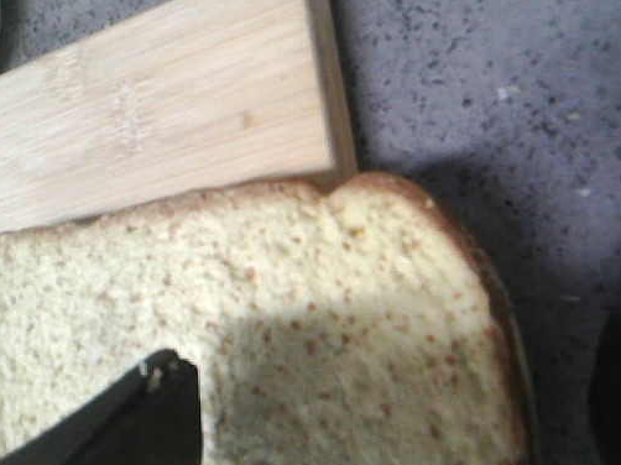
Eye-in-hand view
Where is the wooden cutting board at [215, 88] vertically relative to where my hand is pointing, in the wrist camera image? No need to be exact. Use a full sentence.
In tool coordinates, the vertical delta from the gripper's pointing axis to the wooden cutting board is 46 mm up.
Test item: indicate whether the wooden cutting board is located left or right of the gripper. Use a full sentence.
In this image, the wooden cutting board sits on the gripper's left.
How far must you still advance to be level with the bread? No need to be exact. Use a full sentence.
The fingertips would draw even with the bread after a forward move of 14 mm.
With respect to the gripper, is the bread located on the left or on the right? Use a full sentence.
For alignment with the bread, the direction of travel is left.
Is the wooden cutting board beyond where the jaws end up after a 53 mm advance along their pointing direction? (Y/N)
Y
